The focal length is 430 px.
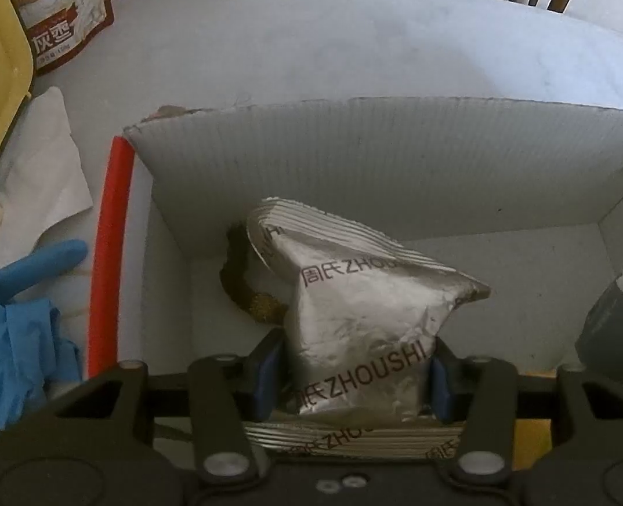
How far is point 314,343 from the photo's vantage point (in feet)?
0.40

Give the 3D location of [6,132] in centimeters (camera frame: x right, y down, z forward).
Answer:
(-22.7, -8.4, 25.0)

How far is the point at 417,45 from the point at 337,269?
27.3 cm

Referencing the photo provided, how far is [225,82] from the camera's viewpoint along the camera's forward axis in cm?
29.5

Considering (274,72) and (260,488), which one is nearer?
(260,488)

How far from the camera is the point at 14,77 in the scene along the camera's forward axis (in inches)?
9.91

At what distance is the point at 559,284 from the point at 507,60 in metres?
0.21

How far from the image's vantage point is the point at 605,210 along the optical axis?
0.22m

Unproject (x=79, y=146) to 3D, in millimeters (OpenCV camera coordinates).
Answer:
(-166, -73, 269)

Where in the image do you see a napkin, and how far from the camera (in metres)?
[40, 180], 0.251 metres

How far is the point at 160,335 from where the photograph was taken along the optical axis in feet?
0.52

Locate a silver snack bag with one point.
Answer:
(359,308)

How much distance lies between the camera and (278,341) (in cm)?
12.7

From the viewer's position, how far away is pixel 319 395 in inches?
4.79

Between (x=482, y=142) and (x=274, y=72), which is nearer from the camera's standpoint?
(x=482, y=142)

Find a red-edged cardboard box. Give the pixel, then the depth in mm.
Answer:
[423, 145], 169 mm

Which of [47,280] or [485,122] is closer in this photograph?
[485,122]

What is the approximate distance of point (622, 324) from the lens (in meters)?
0.14

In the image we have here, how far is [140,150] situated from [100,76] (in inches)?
8.36

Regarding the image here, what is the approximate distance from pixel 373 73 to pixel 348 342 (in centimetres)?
24.4

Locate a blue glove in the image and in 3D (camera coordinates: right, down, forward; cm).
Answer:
(11, 342), at (-15.2, 4.6, 17.6)
